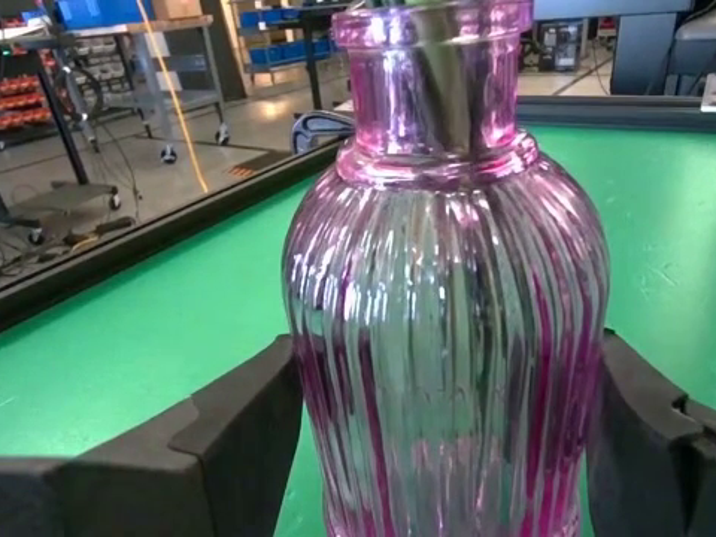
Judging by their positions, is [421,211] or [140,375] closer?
[421,211]

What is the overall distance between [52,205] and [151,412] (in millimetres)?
3089

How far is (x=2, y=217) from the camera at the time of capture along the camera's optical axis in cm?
264.6

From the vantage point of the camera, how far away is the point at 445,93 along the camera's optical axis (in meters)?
0.070

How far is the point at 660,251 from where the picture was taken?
0.248 meters

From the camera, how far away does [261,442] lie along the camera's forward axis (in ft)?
0.261

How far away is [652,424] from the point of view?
66 millimetres

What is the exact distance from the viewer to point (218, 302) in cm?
26.0

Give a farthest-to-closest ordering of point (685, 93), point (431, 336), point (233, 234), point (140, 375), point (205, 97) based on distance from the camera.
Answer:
point (205, 97) → point (685, 93) → point (233, 234) → point (140, 375) → point (431, 336)

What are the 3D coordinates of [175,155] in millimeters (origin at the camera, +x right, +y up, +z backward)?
(-1388, 859, -3745)

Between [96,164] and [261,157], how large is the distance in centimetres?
122.4

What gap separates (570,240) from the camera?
0.240 feet

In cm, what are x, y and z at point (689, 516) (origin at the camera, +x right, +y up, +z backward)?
(4.3, -3.2, -6.0)

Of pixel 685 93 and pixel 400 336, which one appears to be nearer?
pixel 400 336

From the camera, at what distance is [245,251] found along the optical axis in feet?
1.021

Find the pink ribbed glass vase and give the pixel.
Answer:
[442,224]

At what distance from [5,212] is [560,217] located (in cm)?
325.5
